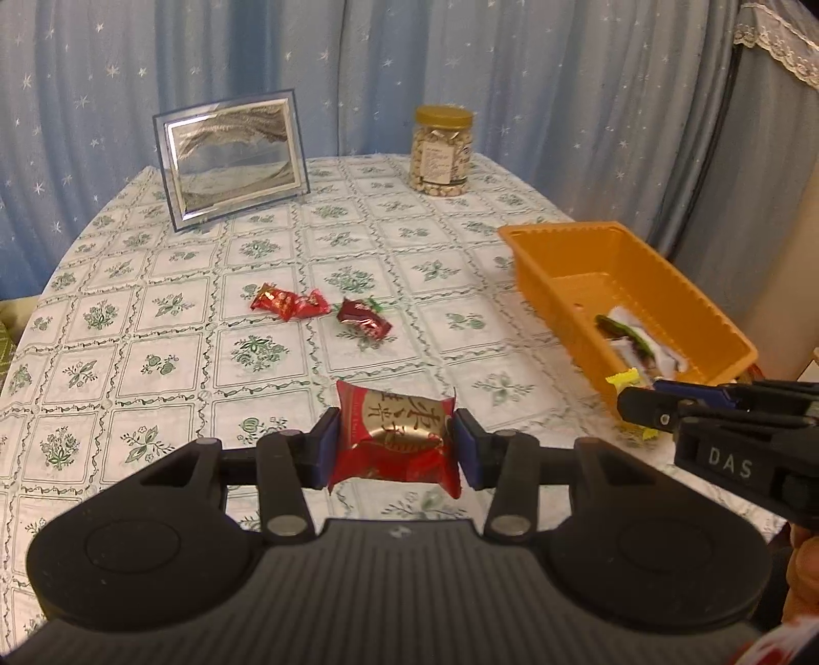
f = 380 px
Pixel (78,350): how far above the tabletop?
0.000m
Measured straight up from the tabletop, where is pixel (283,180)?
0.034m
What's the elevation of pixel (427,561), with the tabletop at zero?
0.189m
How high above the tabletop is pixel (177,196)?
0.054m
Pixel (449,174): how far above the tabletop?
0.039m
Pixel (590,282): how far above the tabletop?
0.000m
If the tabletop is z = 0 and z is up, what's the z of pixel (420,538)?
0.186m
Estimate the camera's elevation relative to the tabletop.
0.252m
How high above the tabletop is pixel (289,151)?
0.074m
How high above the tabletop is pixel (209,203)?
0.032m
